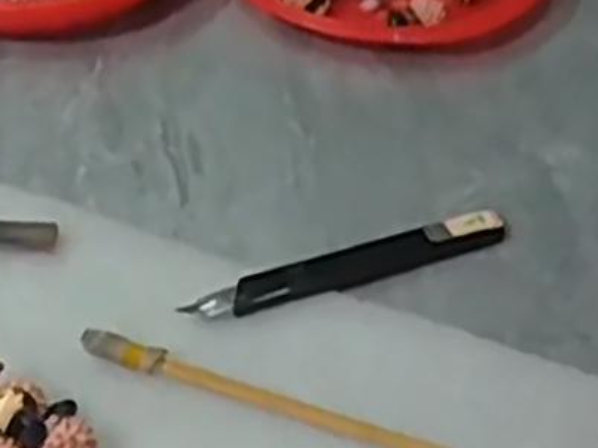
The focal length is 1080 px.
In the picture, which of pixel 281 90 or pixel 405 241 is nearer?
pixel 405 241

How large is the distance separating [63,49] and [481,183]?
0.22m

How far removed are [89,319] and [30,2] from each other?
186 millimetres

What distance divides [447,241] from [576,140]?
99 millimetres

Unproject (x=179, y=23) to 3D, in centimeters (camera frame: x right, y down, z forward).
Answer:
(-6.1, -10.3, 55.8)

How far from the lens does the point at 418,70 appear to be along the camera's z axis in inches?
21.01

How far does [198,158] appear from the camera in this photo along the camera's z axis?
1.636 ft

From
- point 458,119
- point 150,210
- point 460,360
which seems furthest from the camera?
point 458,119

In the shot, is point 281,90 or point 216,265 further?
point 281,90

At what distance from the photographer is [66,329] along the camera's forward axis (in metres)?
0.42

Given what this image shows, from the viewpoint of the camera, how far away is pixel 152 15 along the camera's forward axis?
1.824 feet

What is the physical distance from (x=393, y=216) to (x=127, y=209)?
4.57 inches

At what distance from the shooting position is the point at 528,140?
509 millimetres

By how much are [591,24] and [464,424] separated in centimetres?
25.8

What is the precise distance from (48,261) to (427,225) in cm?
16.1

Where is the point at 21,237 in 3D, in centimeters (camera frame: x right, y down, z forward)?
(-11.6, 0.6, 45.3)

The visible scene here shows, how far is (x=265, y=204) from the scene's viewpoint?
475mm

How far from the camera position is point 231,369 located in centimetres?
41.1

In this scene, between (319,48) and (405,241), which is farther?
(319,48)

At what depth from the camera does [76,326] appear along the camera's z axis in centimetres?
42.4

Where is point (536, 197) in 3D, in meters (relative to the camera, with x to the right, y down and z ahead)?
(0.106, -0.012, 0.484)

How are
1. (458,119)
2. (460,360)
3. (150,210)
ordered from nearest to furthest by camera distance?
(460,360), (150,210), (458,119)

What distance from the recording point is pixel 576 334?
43.7 cm
